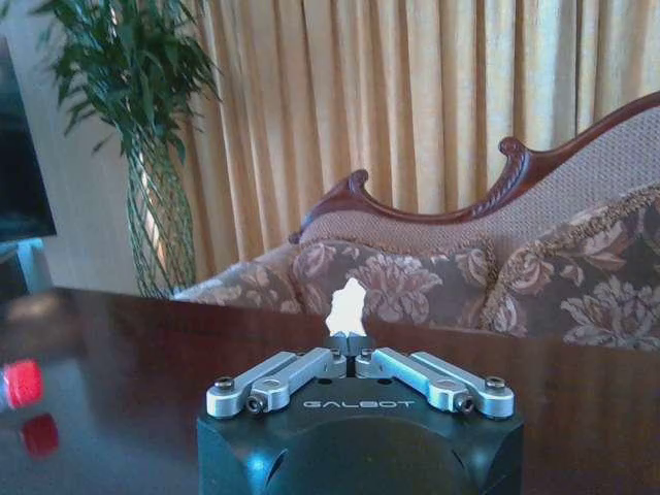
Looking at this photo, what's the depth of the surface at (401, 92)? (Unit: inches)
It's 79.1 inches away.

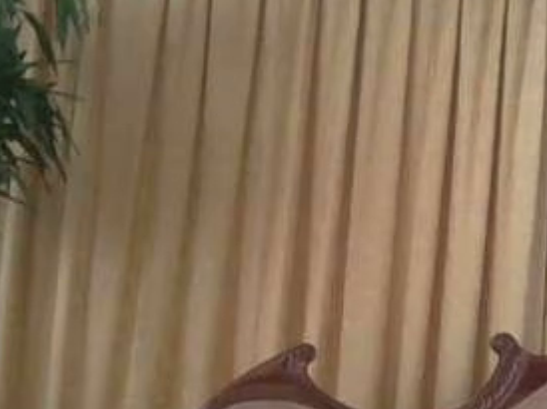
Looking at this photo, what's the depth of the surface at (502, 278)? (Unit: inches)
It's 104.3 inches away.

